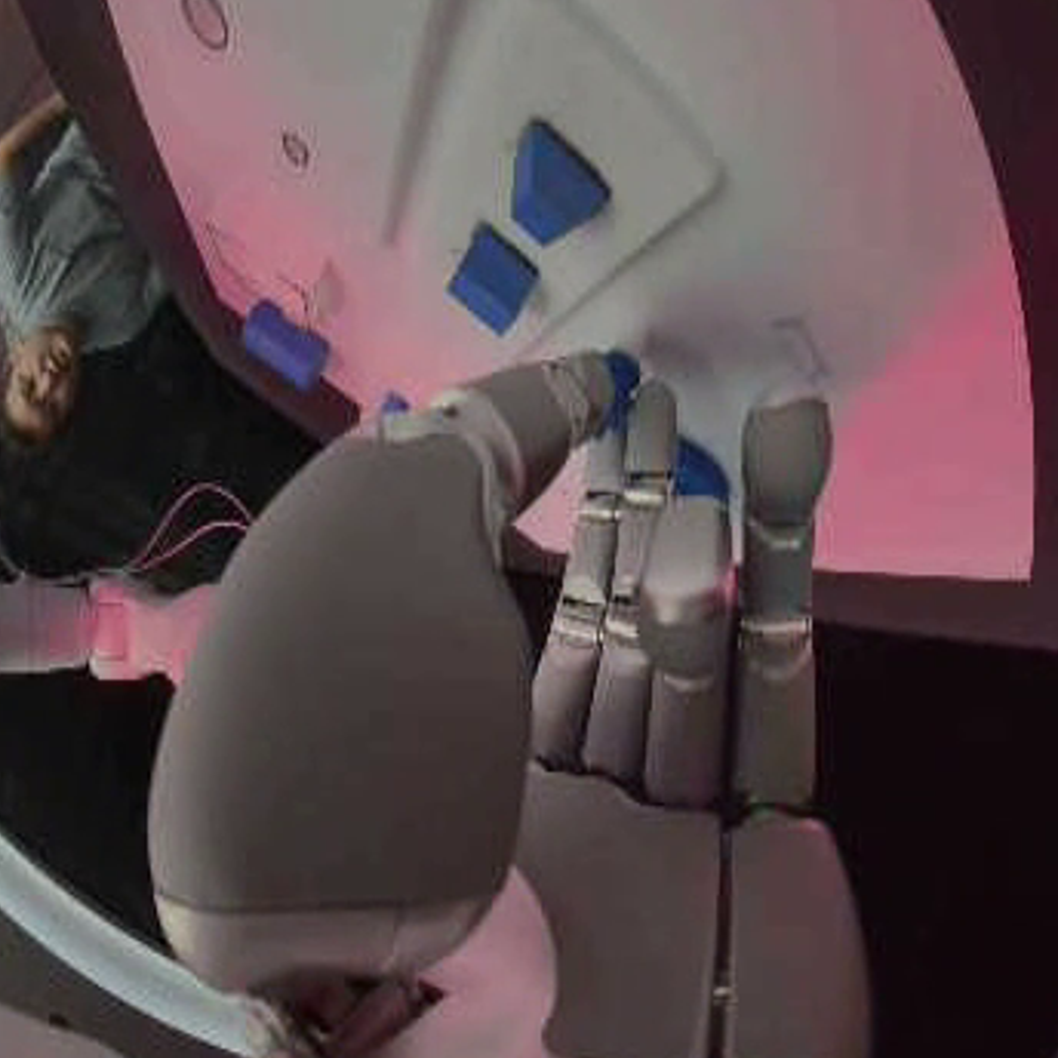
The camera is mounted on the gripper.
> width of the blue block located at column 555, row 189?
~0.018 metres
